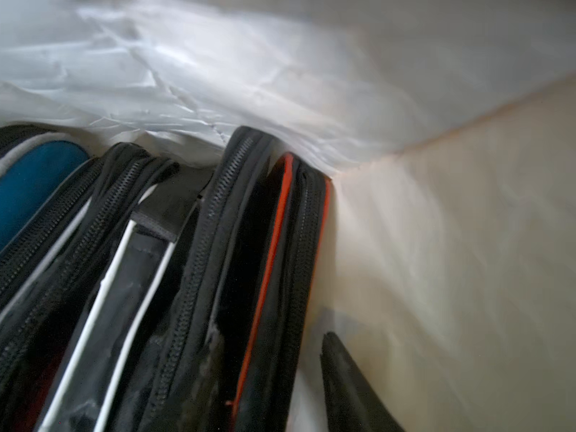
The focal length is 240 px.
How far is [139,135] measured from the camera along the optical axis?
6.11 inches

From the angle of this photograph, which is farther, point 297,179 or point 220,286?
point 297,179

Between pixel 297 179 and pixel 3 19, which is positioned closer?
pixel 3 19

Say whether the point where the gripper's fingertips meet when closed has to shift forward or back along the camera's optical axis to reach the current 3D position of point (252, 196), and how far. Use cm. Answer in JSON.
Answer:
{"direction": "forward", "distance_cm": 2.5}

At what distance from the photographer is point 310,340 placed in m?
0.132

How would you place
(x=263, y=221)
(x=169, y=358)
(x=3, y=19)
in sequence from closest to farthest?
(x=3, y=19)
(x=169, y=358)
(x=263, y=221)

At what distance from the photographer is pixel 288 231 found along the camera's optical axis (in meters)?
0.126

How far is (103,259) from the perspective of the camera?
0.124 m

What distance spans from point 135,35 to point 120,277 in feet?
0.316

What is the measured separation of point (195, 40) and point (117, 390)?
13.0 cm

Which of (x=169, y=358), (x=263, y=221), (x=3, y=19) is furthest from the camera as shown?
(x=263, y=221)

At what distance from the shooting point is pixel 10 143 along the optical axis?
0.124m

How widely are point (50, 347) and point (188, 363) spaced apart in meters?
0.077

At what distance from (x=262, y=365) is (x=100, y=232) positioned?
10.4 cm

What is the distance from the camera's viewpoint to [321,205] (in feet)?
0.444

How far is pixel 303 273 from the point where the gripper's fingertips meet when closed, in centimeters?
4.0

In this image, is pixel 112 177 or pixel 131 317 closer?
pixel 131 317

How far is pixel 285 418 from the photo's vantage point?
4.30 inches

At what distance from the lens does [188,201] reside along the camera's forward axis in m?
0.131

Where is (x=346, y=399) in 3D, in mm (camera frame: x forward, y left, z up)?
(73, -17, -50)

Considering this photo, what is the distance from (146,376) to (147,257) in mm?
49

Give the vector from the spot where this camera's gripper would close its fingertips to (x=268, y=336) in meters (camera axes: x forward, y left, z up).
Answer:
(0.014, 0.004, -0.001)

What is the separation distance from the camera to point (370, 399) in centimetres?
6.9

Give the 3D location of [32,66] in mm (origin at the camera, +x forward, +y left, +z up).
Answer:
(81, 92, 50)

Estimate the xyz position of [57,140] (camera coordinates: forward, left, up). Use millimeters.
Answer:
(143, 145, 44)

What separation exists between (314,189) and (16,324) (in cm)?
15.4

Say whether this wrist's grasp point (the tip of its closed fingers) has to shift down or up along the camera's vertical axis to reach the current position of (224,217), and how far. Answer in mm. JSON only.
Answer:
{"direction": "up", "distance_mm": 49}
